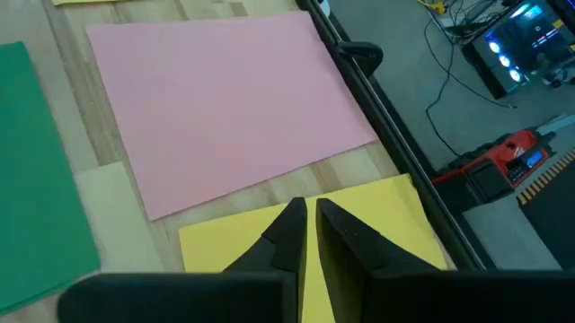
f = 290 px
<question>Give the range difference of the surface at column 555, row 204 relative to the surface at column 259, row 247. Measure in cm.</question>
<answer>188.2 centimetres.</answer>
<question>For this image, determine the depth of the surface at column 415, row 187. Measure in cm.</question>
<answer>39.8 centimetres.</answer>
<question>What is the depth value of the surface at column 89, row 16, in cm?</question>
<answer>32.9 centimetres.</answer>
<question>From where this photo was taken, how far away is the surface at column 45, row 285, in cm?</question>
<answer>22.4 centimetres.</answer>
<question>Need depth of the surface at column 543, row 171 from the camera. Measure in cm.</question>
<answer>205.5 centimetres.</answer>
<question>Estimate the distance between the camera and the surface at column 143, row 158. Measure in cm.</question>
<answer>28.9 centimetres.</answer>
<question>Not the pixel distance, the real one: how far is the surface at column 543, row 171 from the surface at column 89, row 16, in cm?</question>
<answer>268.8 centimetres.</answer>
